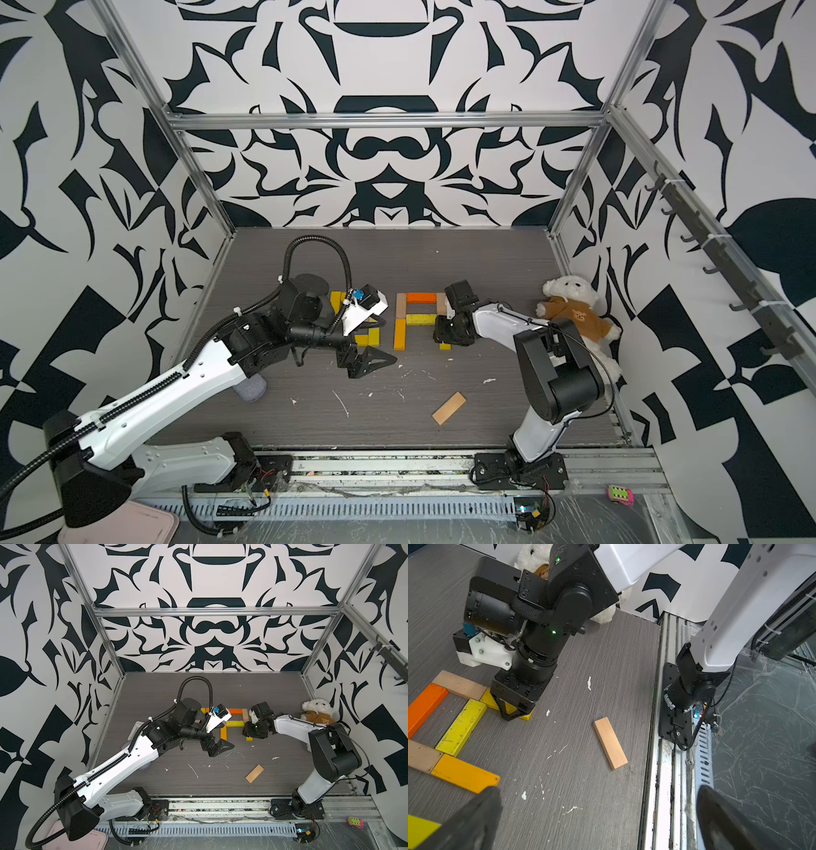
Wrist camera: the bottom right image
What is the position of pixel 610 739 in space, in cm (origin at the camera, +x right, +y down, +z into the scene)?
(-0.4, 7.3, 39.0)

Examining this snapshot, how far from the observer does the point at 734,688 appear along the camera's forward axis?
1.912ft

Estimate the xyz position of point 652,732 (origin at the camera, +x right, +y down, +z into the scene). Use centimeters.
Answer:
(8.4, 6.8, 44.5)

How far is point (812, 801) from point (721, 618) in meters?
0.43

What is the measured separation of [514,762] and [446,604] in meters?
0.40

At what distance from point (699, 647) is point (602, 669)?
212mm

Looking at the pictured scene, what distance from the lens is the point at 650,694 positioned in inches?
19.27

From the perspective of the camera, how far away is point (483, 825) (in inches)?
3.23

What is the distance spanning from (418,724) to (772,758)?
2.321 ft

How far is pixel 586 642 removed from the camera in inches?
20.08

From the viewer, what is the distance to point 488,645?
260 millimetres

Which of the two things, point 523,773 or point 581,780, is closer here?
point 523,773

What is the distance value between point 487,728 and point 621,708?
10.37 inches

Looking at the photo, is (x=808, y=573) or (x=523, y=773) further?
(x=523, y=773)

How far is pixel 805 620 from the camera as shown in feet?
1.96

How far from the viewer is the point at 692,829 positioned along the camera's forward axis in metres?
0.37

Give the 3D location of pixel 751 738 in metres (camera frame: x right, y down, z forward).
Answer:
(0.319, 0.089, 0.512)

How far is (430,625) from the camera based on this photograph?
0.40 meters

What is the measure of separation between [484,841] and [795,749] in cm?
66.8

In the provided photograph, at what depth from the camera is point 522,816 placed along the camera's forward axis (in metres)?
0.30

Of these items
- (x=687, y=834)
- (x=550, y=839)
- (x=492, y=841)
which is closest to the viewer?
(x=492, y=841)

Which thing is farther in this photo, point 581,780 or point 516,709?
point 581,780

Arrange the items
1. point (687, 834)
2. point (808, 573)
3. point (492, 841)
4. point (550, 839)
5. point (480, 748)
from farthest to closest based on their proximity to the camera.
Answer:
point (687, 834) > point (480, 748) > point (550, 839) > point (808, 573) > point (492, 841)
